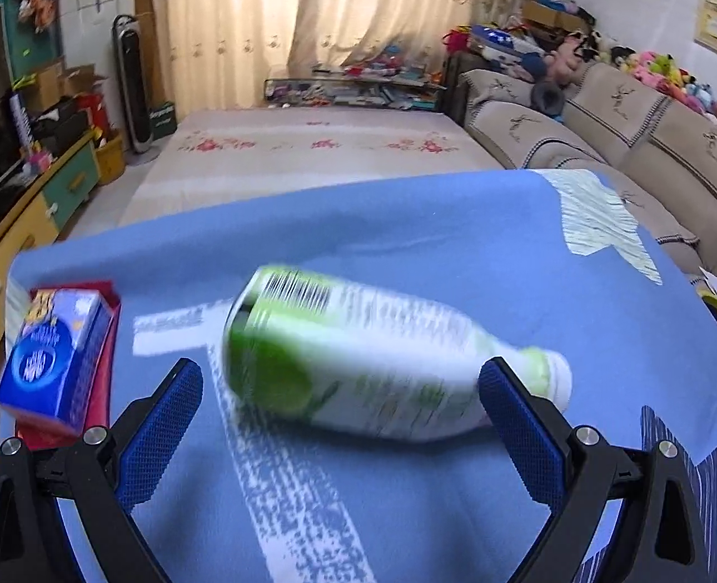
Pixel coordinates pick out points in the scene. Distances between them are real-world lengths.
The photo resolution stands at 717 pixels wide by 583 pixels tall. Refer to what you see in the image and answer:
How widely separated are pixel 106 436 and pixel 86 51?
233.5 cm

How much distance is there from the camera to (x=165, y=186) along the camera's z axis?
1206 mm

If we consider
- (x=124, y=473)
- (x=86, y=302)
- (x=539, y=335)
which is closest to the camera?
(x=124, y=473)

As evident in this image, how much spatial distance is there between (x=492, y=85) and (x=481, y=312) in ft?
6.600

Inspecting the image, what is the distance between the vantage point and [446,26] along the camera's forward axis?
6.540ft

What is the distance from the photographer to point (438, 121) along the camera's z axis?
6.501ft

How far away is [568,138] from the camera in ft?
4.368

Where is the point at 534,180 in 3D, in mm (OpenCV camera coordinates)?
(176, -106, 295)

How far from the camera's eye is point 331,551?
0.108 m

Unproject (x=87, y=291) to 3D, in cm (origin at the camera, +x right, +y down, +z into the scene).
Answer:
(-14.5, 0.2, 14.1)

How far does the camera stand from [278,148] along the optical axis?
149.3 centimetres

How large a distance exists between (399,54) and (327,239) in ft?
8.597

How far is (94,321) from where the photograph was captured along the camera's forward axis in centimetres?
13.5

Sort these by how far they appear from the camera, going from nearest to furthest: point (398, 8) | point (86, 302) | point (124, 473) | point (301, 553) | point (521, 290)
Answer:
1. point (124, 473)
2. point (301, 553)
3. point (86, 302)
4. point (521, 290)
5. point (398, 8)

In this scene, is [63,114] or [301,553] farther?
[63,114]

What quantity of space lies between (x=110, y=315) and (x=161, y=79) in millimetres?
2549

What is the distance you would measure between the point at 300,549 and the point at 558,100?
234.7cm

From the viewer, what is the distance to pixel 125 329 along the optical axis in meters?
0.162

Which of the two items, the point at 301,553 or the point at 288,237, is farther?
the point at 288,237

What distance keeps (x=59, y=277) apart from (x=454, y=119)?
7.697 feet

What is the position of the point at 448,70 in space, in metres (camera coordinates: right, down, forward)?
(0.677, -1.559, 2.022)

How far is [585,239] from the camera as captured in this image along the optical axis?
0.898 ft

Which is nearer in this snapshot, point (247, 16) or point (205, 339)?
point (205, 339)
